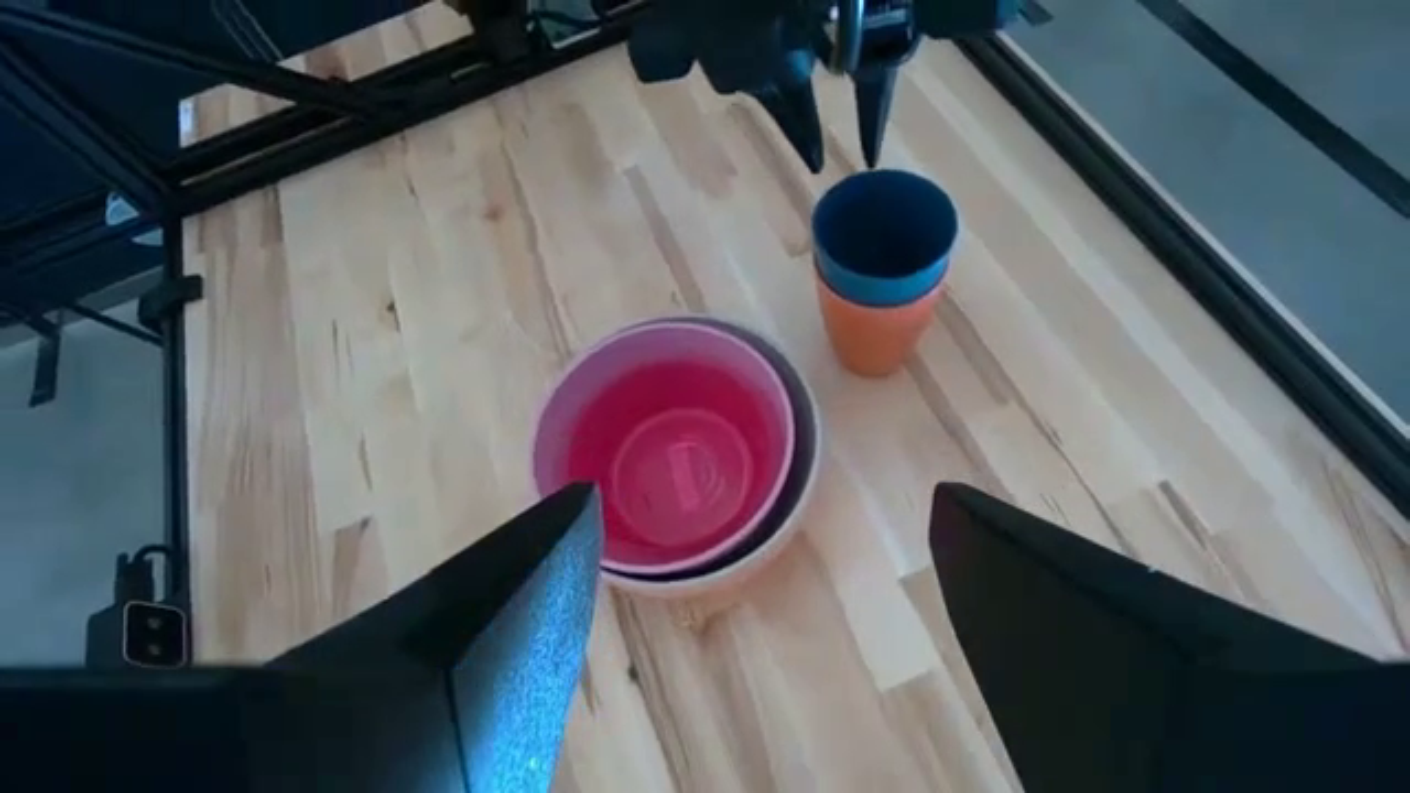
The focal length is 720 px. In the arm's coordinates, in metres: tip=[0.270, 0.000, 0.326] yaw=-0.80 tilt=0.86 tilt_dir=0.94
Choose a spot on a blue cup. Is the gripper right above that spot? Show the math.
Blue cup: pixel (886, 234)
Going straight down, the gripper lands at: (835, 705)
Offset right in the picture: about 0.054 m
Offset up in the picture: about 0.254 m
Picture right, in the arm's axes = (cos(yaw), sin(yaw)) = (cos(-0.80), sin(-0.80)) = (0.697, -0.717)
Picture up, in the arm's axes = (-sin(yaw), cos(yaw)) = (0.717, 0.697)
Move = offset right * picture right + offset up * picture up = 0.054 * (0.697, -0.717) + 0.254 * (0.717, 0.697) = (0.220, 0.138) m
Goal = tip + move = (0.270, 0.000) + (0.220, 0.138) = (0.490, 0.138) m
Length of the move = sqrt(0.220^2 + 0.138^2) = 0.260 m
Lined up (within 0.02 m)? 0.260 >= 0.02, so no
